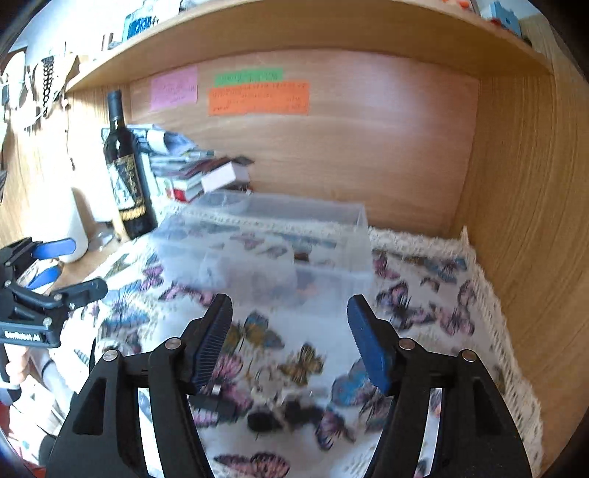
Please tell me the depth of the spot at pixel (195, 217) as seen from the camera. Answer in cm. 39.3
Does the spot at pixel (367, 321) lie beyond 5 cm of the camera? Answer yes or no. Yes.
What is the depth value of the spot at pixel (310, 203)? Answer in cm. 33.9
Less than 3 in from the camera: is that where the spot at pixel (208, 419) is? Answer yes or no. No.
